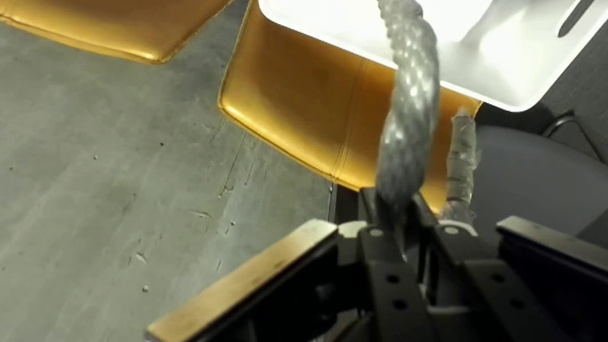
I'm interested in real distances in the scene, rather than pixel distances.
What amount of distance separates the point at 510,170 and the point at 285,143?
2.778 ft

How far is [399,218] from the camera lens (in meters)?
0.15

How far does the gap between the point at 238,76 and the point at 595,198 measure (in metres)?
1.11

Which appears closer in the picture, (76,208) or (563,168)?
(76,208)

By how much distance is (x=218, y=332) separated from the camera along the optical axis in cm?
8.7

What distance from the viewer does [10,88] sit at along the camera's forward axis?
1.783 feet

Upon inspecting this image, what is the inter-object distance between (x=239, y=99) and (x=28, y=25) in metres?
0.23

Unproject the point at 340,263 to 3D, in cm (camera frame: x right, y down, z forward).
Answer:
(1.1, 2.7, 12.1)

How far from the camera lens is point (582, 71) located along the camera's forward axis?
142.2cm

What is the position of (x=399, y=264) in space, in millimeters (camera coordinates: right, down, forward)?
(24, 23, 103)

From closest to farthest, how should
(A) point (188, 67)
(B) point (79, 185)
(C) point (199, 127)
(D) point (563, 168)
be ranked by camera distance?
(B) point (79, 185), (C) point (199, 127), (A) point (188, 67), (D) point (563, 168)

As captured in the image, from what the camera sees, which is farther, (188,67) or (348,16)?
(188,67)

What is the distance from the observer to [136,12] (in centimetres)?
49.8

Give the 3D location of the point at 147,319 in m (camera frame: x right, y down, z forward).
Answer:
(-0.149, 0.141, 0.404)

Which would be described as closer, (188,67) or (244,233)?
(244,233)

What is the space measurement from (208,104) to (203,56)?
13.9 cm

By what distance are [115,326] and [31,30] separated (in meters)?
0.33

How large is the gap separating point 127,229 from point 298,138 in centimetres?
22.1

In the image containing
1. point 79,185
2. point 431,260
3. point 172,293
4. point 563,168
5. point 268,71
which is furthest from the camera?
point 563,168

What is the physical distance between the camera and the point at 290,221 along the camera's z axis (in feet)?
1.85

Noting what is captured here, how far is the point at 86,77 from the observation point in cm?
61.6

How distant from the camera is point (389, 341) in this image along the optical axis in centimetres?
7.5

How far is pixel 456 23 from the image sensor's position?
63.7cm
